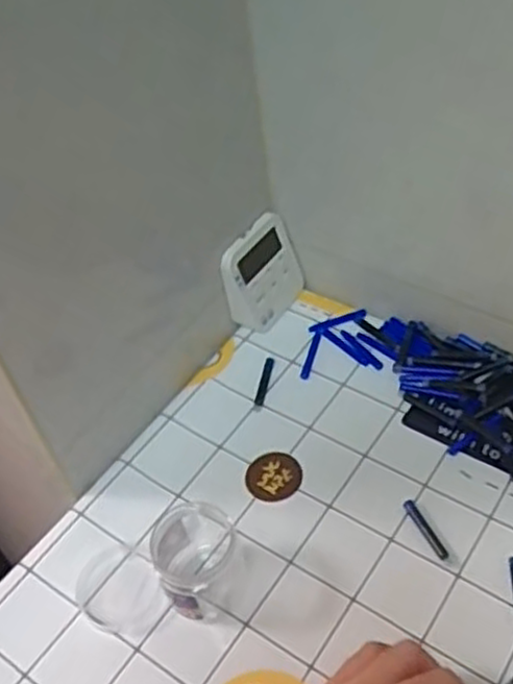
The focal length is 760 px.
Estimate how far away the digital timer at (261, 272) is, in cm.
62.9
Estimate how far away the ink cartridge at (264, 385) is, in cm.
59.7
